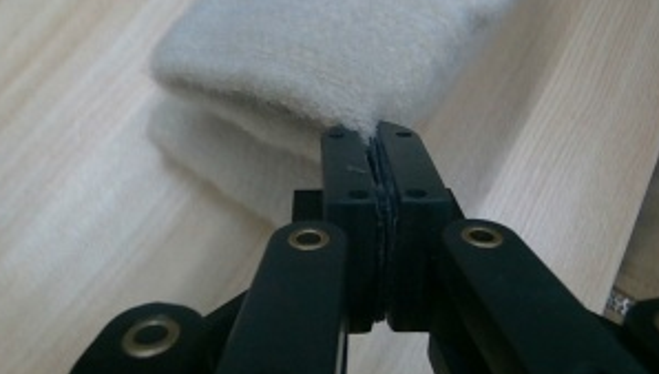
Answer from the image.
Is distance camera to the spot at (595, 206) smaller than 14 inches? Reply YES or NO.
YES
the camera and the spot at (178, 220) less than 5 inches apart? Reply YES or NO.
NO
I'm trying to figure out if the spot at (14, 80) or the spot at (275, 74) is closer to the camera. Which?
the spot at (275, 74)
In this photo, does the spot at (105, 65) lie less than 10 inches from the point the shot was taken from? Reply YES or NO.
YES
